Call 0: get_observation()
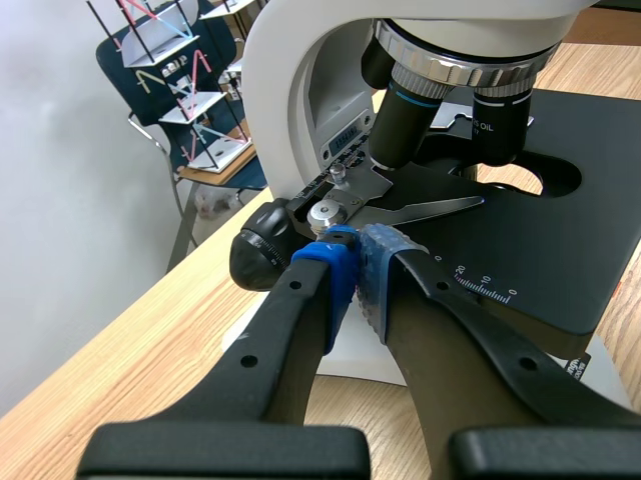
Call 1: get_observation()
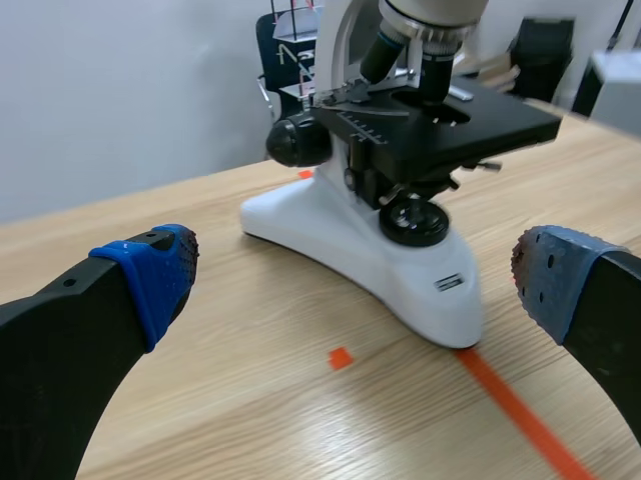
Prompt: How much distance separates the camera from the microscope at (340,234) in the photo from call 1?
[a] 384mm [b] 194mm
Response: a

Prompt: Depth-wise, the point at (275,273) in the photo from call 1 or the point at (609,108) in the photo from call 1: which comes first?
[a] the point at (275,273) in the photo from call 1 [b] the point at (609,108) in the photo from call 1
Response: a

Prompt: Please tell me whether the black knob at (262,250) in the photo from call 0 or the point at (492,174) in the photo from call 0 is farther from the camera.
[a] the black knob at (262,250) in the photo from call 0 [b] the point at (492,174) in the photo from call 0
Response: b

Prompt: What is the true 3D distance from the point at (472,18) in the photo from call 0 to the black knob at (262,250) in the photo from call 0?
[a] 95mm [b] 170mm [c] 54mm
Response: b

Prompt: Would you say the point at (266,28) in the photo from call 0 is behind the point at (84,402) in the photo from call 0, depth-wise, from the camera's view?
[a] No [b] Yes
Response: a

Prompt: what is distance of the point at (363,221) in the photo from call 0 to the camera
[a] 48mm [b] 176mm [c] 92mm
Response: b

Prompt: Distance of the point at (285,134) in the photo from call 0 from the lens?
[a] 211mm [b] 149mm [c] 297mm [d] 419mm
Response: a

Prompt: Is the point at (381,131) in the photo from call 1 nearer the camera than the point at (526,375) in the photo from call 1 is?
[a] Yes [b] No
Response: a

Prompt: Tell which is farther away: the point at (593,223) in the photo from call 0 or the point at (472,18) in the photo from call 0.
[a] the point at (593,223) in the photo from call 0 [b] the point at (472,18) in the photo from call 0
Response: a

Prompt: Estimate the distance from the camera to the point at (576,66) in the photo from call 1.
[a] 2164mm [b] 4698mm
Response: a

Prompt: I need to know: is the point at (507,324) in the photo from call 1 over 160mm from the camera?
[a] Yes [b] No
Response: a

